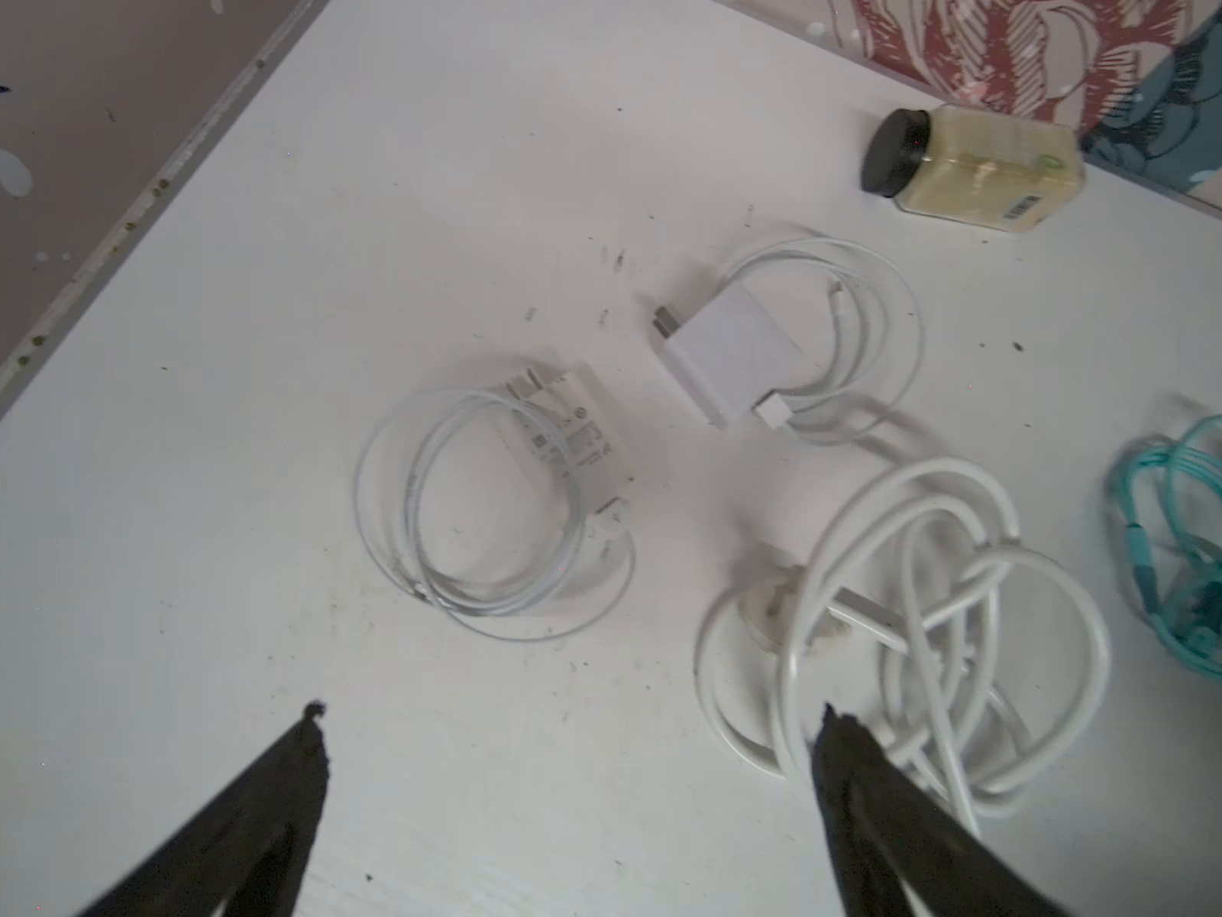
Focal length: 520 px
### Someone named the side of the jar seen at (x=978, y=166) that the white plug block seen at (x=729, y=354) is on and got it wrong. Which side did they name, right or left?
right

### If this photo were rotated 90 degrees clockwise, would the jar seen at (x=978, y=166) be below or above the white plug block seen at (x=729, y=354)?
below

